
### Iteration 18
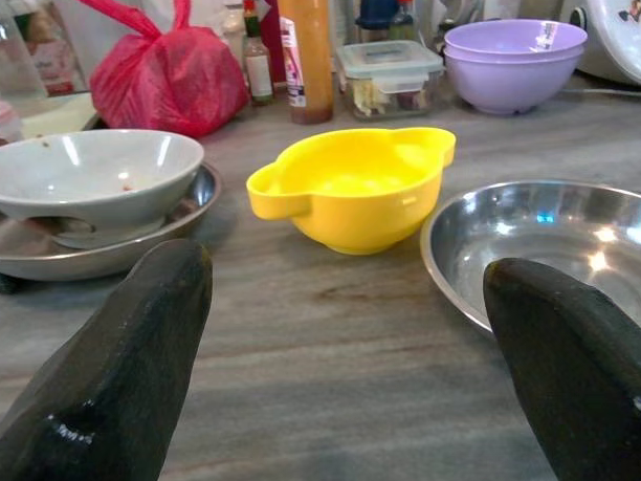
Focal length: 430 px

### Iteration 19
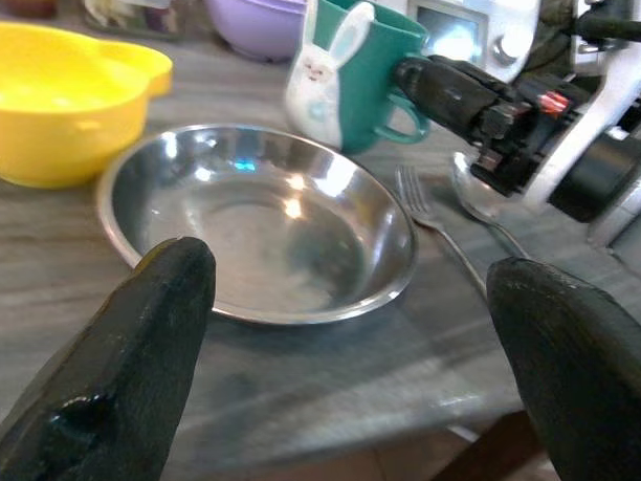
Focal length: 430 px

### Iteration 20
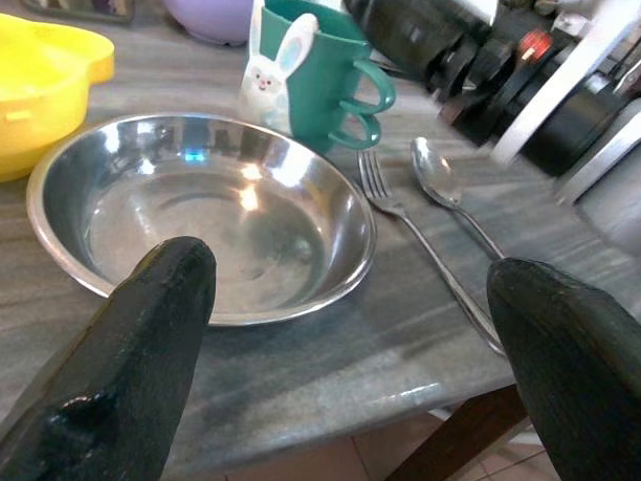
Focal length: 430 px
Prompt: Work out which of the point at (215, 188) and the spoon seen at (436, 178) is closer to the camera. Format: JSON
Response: {"value": "point at (215, 188)"}

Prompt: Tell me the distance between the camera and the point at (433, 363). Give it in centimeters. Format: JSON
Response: {"value_cm": 20.9}

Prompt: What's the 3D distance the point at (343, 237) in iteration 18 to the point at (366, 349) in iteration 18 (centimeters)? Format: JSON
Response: {"value_cm": 6.7}

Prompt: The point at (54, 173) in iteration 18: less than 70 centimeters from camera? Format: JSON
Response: {"value": true}

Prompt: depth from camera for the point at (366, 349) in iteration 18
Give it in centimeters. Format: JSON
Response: {"value_cm": 21.2}

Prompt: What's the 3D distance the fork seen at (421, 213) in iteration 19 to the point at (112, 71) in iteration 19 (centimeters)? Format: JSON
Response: {"value_cm": 22.0}

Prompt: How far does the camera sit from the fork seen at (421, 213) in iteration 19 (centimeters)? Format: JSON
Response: {"value_cm": 30.8}

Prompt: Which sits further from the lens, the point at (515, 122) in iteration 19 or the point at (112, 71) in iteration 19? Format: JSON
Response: {"value": "point at (112, 71) in iteration 19"}

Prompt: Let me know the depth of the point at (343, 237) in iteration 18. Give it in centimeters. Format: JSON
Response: {"value_cm": 24.8}

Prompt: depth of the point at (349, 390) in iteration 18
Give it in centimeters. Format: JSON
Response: {"value_cm": 19.4}

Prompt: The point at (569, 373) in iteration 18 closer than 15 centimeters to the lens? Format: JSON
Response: {"value": true}

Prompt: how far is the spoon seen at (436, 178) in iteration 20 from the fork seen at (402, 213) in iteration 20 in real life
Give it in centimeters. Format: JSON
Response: {"value_cm": 5.4}

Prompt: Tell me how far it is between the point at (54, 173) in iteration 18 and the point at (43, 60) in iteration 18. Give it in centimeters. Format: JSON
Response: {"value_cm": 40.3}

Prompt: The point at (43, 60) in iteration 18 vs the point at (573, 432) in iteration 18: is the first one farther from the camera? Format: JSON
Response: {"value": true}

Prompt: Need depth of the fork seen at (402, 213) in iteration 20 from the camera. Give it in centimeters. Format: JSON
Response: {"value_cm": 29.7}

